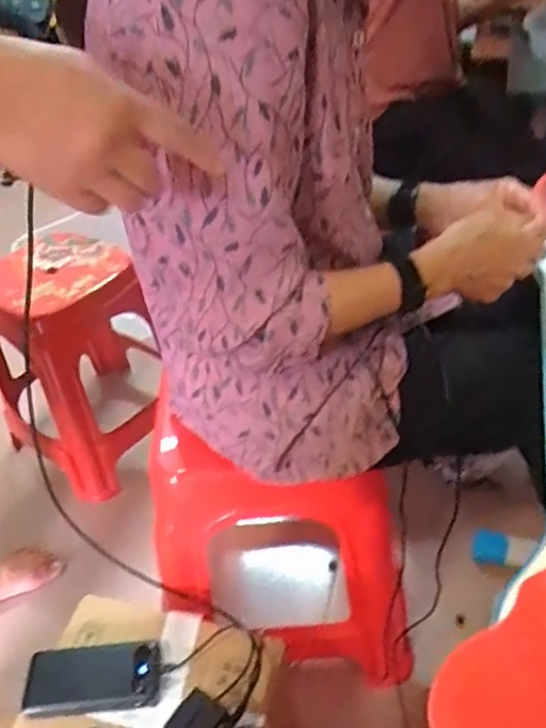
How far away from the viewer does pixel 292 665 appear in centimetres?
93.0

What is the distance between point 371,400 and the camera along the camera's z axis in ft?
2.22

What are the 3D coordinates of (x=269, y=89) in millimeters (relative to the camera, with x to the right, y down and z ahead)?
(-3, -199, 478)

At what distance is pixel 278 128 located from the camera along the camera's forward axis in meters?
0.51

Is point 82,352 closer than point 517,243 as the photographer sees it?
No

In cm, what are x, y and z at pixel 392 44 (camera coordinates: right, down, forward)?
(20.5, -54.7, 113.0)

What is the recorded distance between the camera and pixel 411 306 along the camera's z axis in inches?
25.71

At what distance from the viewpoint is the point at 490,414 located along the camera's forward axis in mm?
753

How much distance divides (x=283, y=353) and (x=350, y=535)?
0.34 m

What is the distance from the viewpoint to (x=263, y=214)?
20.90 inches

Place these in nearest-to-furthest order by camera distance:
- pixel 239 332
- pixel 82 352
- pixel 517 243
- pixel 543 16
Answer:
pixel 239 332 → pixel 517 243 → pixel 543 16 → pixel 82 352

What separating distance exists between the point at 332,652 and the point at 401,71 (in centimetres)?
94.7

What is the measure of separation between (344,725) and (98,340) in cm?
100.2

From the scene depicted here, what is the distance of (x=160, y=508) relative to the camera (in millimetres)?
825

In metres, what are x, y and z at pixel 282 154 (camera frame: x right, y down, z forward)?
(0.007, -0.166, 0.521)

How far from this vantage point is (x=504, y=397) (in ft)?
2.46

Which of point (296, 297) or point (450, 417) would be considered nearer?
point (296, 297)

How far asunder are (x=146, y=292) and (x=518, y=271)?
38.4 cm

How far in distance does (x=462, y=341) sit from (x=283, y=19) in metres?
0.41

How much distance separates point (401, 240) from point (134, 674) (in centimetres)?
60.4

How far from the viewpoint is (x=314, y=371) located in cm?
67.2

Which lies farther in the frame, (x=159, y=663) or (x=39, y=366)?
(x=39, y=366)

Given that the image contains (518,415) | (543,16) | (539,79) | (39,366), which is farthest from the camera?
(39,366)
